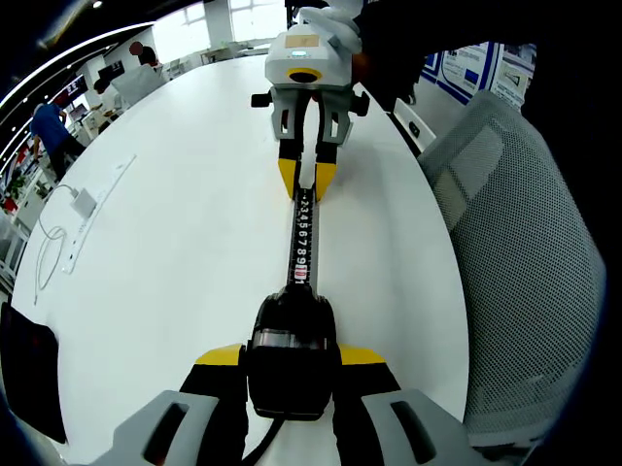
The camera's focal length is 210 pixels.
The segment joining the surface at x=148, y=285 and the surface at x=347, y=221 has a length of 24 cm.
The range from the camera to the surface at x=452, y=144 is 23 cm.
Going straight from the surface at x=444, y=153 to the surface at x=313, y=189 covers 24 cm.
